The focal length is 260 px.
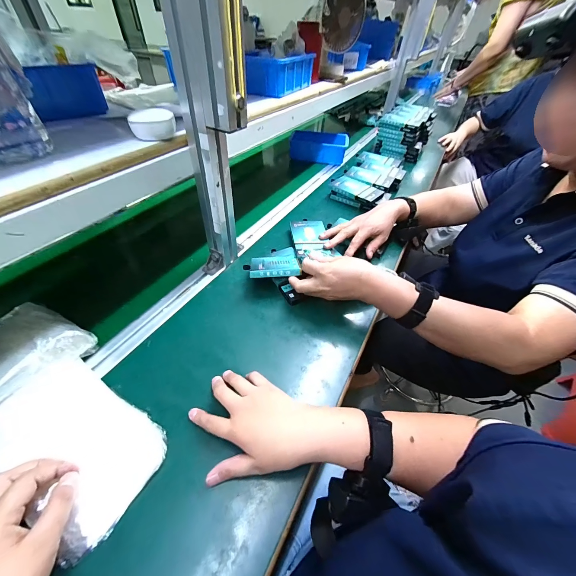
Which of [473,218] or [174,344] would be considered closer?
[174,344]

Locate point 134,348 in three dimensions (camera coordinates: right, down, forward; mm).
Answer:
(-235, 92, 398)

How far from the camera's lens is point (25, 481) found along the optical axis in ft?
0.771

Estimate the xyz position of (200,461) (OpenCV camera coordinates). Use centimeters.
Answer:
(-10.3, 20.4, 30.6)

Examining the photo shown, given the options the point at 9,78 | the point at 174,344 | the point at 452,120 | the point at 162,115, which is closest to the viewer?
the point at 9,78

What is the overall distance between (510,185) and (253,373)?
2.277 ft

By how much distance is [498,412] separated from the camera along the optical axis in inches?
26.16

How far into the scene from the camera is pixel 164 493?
0.283 meters

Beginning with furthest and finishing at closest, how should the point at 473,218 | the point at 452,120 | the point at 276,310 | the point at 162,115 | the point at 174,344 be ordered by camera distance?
the point at 452,120 > the point at 473,218 > the point at 276,310 > the point at 174,344 > the point at 162,115

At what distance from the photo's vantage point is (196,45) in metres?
0.290

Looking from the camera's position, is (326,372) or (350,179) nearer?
(326,372)

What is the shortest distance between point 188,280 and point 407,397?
3.194 ft

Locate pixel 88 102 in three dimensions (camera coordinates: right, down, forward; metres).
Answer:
(-0.318, -0.296, 0.416)

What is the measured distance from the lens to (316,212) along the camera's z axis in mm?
710

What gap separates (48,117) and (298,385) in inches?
21.05

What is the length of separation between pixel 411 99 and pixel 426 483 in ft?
7.270

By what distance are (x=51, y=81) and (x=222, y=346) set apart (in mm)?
454

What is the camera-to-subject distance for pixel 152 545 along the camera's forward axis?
0.261m

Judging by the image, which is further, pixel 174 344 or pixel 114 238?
pixel 114 238

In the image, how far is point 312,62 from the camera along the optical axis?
0.636 metres

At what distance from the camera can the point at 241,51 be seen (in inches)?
11.76

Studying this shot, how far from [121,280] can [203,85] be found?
638mm

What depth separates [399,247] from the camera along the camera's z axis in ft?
1.977
